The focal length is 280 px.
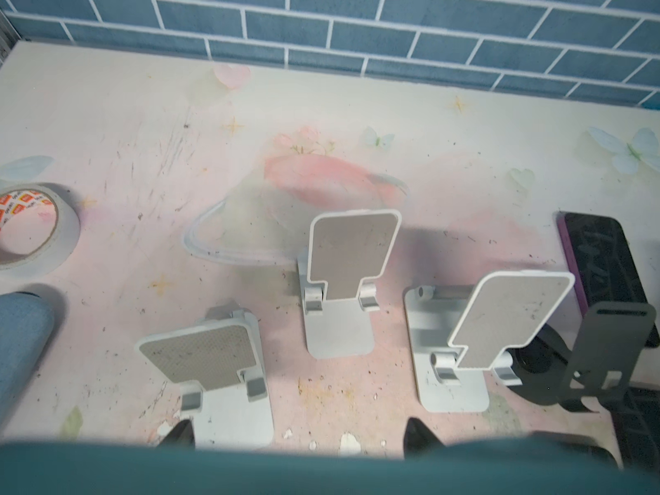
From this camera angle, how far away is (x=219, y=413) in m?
0.222

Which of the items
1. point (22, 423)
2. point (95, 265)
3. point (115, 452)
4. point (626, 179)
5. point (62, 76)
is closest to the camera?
point (115, 452)

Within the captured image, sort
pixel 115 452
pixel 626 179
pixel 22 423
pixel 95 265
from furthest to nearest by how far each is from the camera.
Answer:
1. pixel 626 179
2. pixel 95 265
3. pixel 22 423
4. pixel 115 452

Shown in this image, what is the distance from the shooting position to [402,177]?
1.248ft

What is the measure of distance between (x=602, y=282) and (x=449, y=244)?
0.169m

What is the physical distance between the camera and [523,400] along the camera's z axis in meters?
0.283

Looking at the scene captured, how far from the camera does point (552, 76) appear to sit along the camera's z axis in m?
0.503

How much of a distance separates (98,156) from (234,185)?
0.568 ft

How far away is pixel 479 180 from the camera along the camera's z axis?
1.309 feet

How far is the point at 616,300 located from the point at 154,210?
524 mm

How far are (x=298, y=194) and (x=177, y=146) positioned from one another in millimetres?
168

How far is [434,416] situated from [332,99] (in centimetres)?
39.4

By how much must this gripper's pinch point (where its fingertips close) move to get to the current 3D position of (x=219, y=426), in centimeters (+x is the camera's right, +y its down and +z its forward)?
(-8.3, 8.5, 12.9)

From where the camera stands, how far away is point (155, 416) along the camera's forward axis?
218 millimetres

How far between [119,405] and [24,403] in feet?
0.272

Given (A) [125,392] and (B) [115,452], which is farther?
(A) [125,392]

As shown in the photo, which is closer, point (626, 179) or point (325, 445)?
point (325, 445)

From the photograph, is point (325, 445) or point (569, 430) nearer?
point (325, 445)

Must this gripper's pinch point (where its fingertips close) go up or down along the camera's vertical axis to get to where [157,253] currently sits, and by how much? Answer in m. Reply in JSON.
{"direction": "up", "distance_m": 0.052}

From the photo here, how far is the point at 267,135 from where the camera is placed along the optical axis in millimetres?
375

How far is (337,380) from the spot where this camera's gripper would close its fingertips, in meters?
0.182

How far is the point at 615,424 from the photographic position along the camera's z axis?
0.927 feet

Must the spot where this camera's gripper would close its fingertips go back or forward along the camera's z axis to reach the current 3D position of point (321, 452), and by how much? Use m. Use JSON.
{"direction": "forward", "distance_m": 0.142}

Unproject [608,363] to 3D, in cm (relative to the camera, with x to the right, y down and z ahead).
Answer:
(21.6, 8.6, 23.8)

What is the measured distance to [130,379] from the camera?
8.92 inches

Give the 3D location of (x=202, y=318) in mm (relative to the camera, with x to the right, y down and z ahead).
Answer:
(-128, 67, 261)

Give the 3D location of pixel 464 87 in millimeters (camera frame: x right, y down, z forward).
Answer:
(216, -243, 509)
